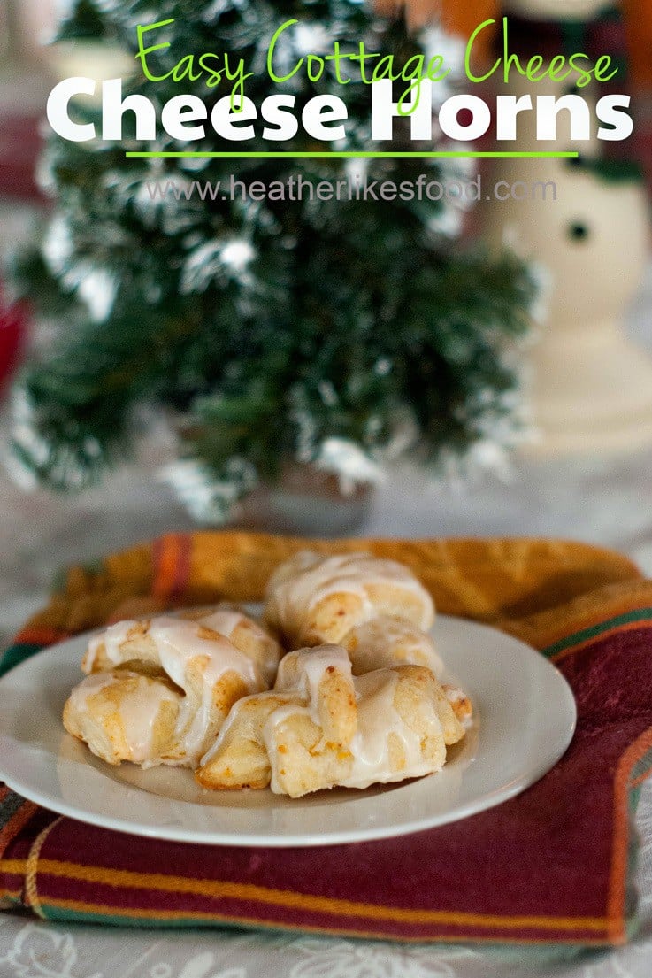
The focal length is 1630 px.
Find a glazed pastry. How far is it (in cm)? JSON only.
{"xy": [339, 747], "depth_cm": 57.6}
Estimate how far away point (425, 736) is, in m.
0.586
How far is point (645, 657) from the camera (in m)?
0.665
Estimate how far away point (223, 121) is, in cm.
81.0
